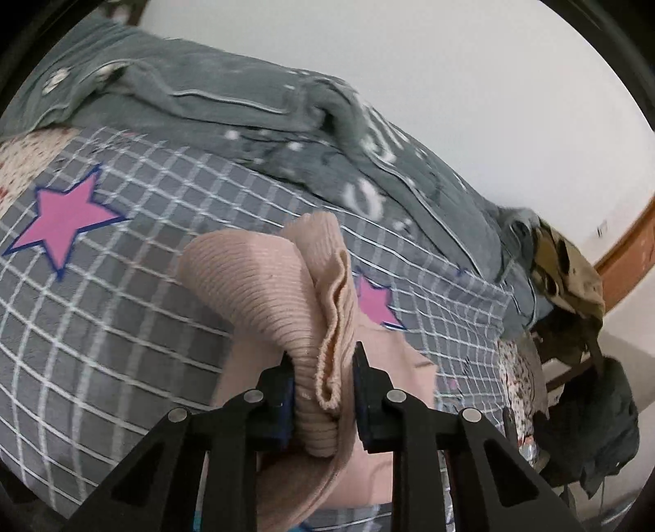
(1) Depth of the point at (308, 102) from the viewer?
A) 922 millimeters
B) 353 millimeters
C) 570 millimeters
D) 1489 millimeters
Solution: B
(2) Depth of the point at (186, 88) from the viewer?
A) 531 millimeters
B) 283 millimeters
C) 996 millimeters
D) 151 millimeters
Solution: B
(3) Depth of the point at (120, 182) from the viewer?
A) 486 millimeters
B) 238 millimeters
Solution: B
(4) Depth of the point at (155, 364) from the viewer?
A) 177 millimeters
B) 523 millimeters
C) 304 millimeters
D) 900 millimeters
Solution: A
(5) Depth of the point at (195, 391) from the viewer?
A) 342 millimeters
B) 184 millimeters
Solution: B
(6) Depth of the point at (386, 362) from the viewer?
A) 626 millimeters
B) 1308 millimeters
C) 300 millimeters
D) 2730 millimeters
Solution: C
